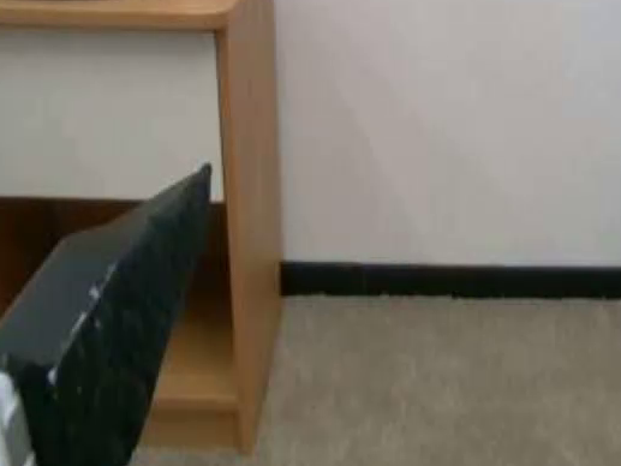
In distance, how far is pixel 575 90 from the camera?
3.092 feet

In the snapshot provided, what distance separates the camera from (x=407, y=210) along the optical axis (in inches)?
40.83

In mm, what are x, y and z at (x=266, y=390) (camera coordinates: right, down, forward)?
(-61, 174, 894)

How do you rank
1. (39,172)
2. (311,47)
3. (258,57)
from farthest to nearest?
(311,47)
(258,57)
(39,172)

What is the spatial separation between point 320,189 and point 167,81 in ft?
1.417

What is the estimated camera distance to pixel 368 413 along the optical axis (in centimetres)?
85.2

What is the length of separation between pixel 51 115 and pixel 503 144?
68.9 centimetres

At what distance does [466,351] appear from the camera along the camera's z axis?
954mm

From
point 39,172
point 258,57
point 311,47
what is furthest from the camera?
point 311,47

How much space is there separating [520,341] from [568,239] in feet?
0.597

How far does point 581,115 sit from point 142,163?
0.711 m

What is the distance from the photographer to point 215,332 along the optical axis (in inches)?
34.86

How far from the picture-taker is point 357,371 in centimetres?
92.7

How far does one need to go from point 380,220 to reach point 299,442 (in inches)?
13.96

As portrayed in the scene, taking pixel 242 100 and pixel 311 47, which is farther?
pixel 311 47

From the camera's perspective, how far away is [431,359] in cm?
94.1

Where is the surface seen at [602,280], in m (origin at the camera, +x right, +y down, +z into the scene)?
(0.546, 0.067, 1.038)

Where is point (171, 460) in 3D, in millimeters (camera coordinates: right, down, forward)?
(-177, 222, 804)

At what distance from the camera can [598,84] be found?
3.068 ft

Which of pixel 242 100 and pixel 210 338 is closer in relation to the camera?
pixel 242 100

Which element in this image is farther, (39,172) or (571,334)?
(571,334)

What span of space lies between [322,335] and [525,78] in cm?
47.2

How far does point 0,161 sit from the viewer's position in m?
0.698
